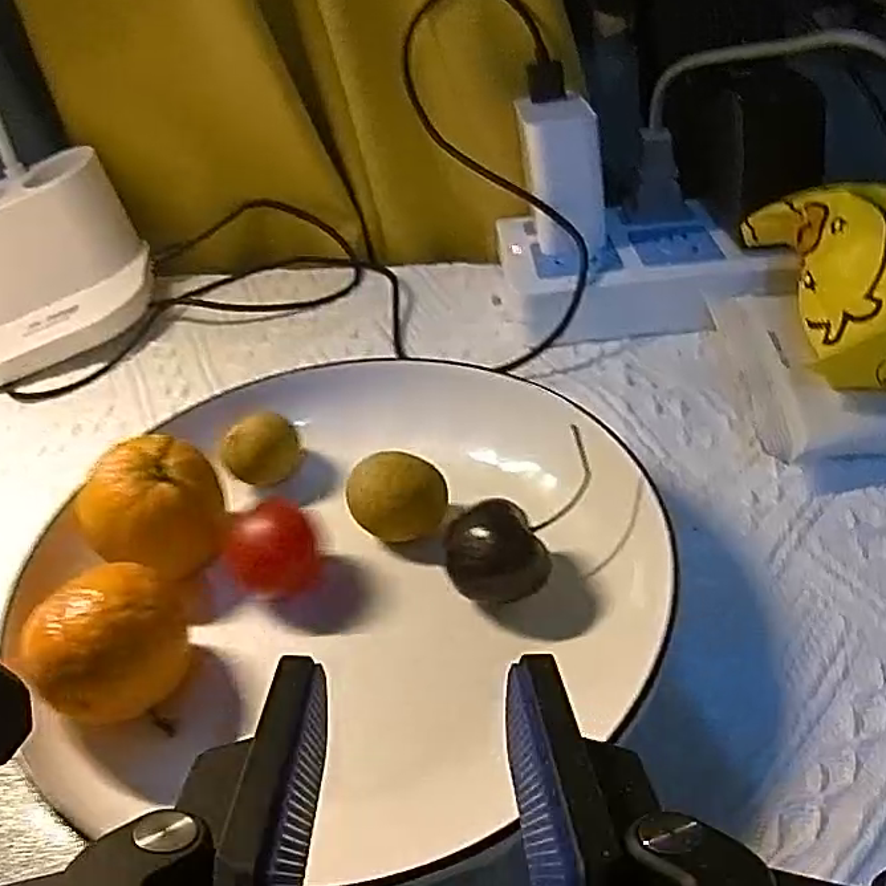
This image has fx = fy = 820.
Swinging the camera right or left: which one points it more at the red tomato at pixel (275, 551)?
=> left
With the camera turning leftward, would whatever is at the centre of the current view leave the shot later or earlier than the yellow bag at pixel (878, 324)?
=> later
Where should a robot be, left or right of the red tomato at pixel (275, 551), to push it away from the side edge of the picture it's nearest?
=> left
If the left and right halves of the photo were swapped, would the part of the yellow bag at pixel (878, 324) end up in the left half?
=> yes
